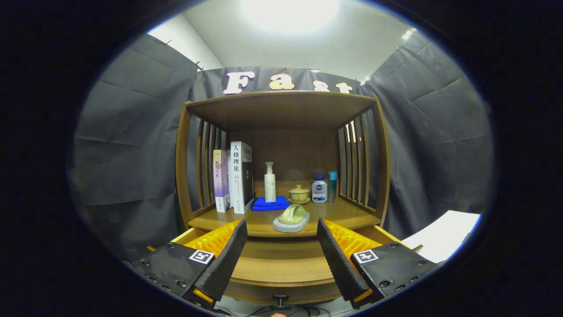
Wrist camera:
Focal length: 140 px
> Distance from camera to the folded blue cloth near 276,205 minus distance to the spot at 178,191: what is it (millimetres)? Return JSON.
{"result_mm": 186}
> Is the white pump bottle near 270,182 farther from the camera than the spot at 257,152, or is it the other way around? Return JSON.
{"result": "spot at 257,152"}
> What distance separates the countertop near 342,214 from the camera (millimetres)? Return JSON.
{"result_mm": 401}
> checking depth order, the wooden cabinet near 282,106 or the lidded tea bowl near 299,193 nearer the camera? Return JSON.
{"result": "wooden cabinet"}
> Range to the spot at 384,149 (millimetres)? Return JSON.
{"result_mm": 311}
